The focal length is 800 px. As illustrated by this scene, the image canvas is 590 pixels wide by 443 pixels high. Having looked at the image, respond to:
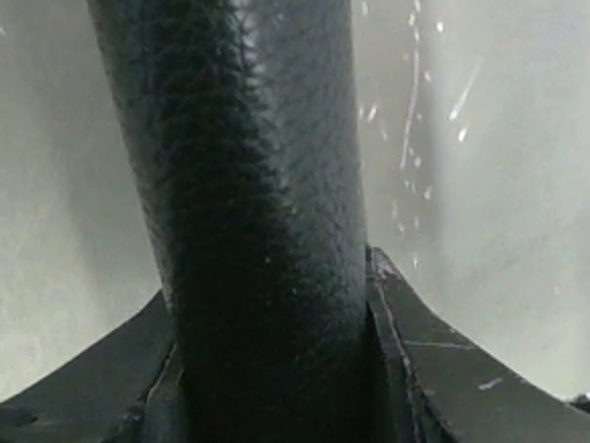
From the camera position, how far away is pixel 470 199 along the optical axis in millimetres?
280

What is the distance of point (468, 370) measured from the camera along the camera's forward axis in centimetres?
9.0

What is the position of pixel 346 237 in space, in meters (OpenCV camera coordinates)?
(0.006, 0.002, 0.095)

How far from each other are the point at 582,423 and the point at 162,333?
5.2cm

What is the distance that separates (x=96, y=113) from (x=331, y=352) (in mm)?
119

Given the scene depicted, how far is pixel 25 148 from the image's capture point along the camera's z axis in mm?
190

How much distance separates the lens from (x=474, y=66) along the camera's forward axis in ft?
0.837

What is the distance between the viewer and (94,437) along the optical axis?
6.5cm

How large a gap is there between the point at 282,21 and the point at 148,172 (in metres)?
0.023

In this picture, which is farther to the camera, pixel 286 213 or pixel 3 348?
pixel 3 348

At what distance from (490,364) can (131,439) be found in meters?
0.045

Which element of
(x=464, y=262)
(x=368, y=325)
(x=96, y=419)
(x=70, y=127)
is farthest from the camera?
(x=464, y=262)

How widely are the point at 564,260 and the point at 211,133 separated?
0.271 metres

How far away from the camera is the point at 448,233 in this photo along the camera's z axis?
28.1 centimetres

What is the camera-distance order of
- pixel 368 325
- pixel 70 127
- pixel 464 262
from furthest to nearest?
1. pixel 464 262
2. pixel 70 127
3. pixel 368 325

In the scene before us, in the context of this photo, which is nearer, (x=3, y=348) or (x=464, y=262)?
(x=3, y=348)

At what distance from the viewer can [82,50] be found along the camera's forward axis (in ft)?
0.614

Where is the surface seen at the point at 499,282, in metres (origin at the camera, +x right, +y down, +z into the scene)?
(0.078, 0.023, 0.307)

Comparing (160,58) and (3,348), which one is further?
(3,348)

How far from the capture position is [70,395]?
8.3 centimetres

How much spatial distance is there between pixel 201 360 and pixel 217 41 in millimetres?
39

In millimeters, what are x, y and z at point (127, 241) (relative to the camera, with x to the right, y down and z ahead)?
(-45, 5, 216)

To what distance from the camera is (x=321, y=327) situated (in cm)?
9.7
